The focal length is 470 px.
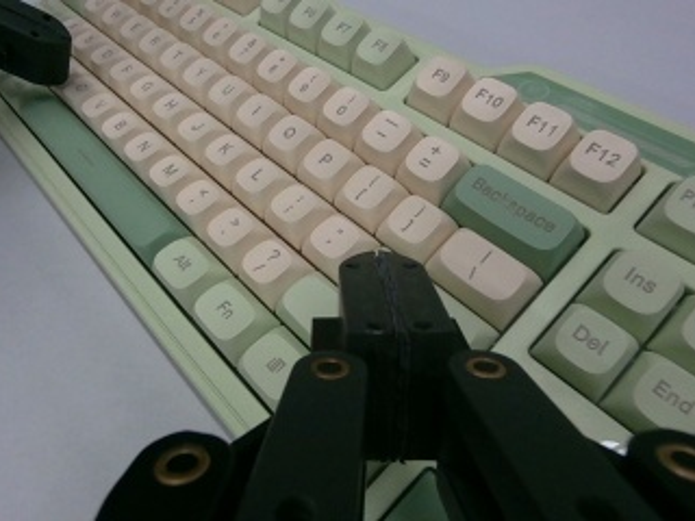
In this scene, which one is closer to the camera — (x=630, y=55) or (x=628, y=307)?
(x=628, y=307)

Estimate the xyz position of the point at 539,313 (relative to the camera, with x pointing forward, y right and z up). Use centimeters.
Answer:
(12.3, 5.0, -1.4)

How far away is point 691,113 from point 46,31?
0.817 feet

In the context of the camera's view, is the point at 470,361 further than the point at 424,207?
No

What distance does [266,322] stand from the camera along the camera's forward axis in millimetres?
131

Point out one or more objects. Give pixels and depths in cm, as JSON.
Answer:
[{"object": "keyboard", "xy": [333, 163], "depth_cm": 15.3}]

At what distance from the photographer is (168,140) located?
0.592 feet

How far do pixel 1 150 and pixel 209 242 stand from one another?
6.45 inches

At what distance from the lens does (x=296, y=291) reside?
0.434ft

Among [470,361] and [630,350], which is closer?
[470,361]

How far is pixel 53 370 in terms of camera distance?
164 mm

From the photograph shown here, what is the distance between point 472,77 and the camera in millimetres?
154

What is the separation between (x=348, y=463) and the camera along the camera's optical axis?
2.03 inches

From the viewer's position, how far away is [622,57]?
0.200 metres

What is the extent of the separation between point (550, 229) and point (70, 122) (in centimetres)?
18.6

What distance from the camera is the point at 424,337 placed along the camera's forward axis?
75 millimetres

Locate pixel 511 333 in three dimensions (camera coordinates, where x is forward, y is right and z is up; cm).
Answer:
(12.2, 4.2, -1.9)

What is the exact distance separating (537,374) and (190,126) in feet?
0.468
